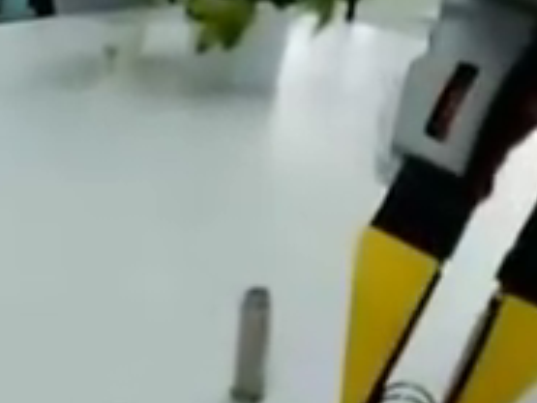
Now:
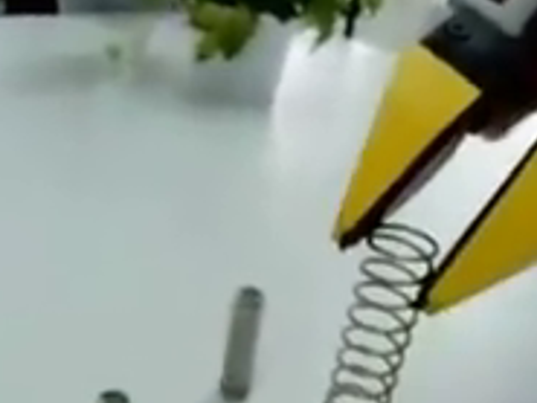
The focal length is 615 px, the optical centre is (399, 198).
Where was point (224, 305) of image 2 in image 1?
[233, 307]
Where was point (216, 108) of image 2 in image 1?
[217, 100]
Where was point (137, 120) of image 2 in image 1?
[138, 117]
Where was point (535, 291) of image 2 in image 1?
out of view
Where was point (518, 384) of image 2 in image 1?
out of view
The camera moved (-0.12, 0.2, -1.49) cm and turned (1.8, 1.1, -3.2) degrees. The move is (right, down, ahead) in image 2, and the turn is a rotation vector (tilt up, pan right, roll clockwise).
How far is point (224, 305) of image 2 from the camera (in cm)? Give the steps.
Match in image 1: (233, 307)
Lens distortion: too large to triangulate
Depth by eye ≈ 35.4 cm
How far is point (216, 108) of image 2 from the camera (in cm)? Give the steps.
Match in image 1: (217, 100)
Lens distortion: too large to triangulate
Depth by eye ≈ 77.5 cm
